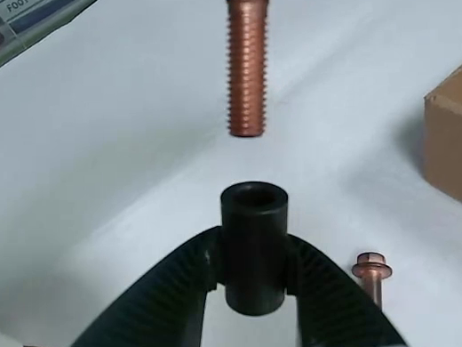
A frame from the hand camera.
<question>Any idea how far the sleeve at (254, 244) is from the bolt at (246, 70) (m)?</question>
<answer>0.05 m</answer>
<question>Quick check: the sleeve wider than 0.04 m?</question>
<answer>No</answer>
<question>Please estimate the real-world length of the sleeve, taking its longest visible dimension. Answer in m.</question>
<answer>0.04 m</answer>
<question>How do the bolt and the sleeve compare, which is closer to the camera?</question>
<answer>The bolt</answer>
